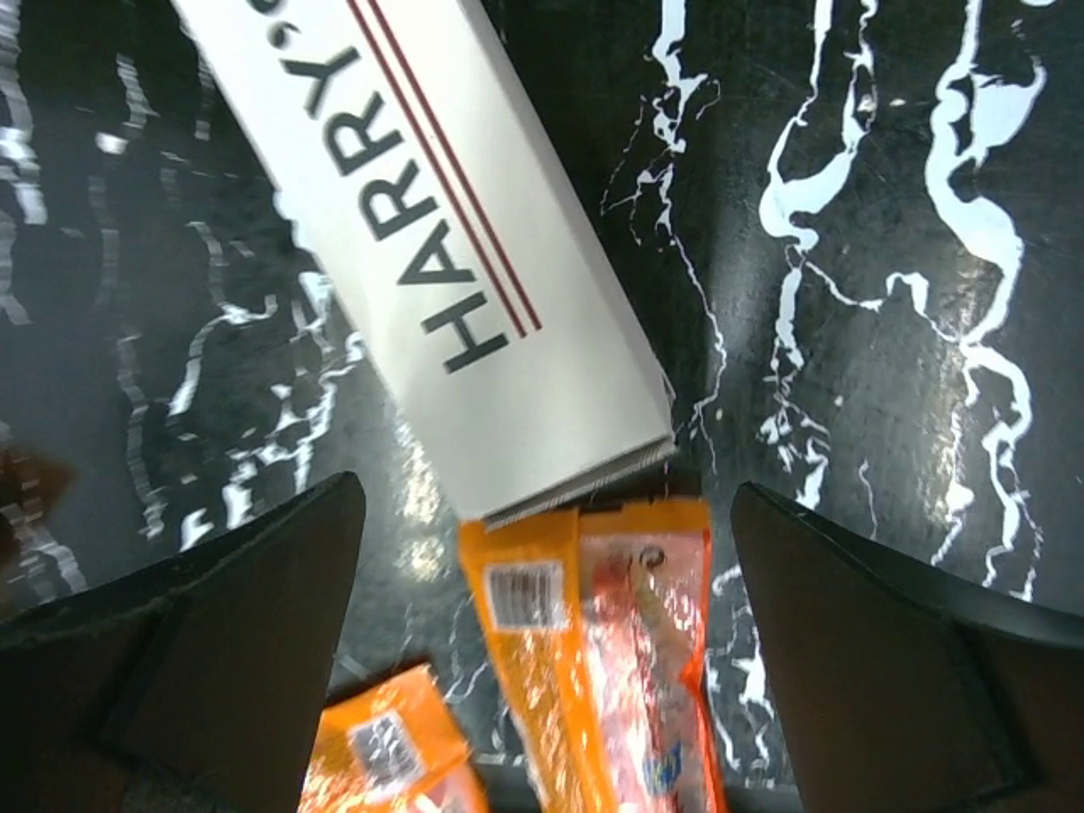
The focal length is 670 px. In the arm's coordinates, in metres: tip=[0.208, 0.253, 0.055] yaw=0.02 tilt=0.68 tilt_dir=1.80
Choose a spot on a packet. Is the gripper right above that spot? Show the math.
Packet: pixel (588, 600)
Where the gripper would land: (548, 486)
Offset right in the picture ≈ 0.008 m
Offset up in the picture ≈ -0.037 m
Picture right, in the arm's axes = (cos(yaw), sin(yaw)) = (cos(0.02), sin(0.02)) = (1.000, 0.020)
Picture up, in the arm's axes = (-sin(yaw), cos(yaw)) = (-0.020, 1.000)
Move = offset right × picture right + offset up × picture up = 0.008 × (1.000, 0.020) + (-0.037) × (-0.020, 1.000) = (0.009, -0.037) m
Goal = tip + move = (0.208, 0.253) + (0.009, -0.037) = (0.217, 0.216) m
Distance to move = √(0.009² + (-0.037)²) = 0.038 m
Lined up (within 0.02 m)? 0.038 ≥ 0.02, so no
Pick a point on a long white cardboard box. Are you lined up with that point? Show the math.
Long white cardboard box: pixel (385, 114)
Where the gripper would land: (548, 486)
Offset right in the picture ≈ -0.033 m
Offset up in the picture ≈ 0.084 m
Picture right, in the arm's axes = (cos(yaw), sin(yaw)) = (cos(0.02), sin(0.02)) = (1.000, 0.020)
Picture up, in the arm's axes = (-sin(yaw), cos(yaw)) = (-0.020, 1.000)
Move = offset right × picture right + offset up × picture up = -0.033 × (1.000, 0.020) + 0.084 × (-0.020, 1.000) = (-0.035, 0.083) m
Goal = tip + move = (0.208, 0.253) + (-0.035, 0.083) = (0.173, 0.336) m
Distance to move = √((-0.035)² + 0.083²) = 0.090 m
Lined up (within 0.02 m)? 0.090 ≥ 0.02, so no
